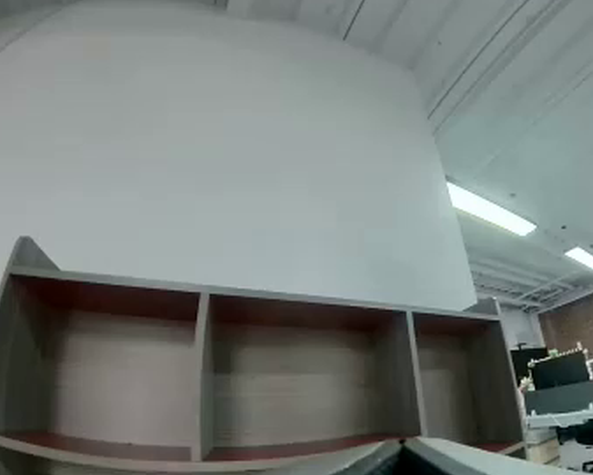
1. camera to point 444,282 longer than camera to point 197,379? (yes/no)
yes
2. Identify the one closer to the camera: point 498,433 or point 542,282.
point 498,433
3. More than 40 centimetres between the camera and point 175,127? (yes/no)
yes
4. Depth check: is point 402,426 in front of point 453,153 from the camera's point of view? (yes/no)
yes
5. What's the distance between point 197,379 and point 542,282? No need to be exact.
521 centimetres
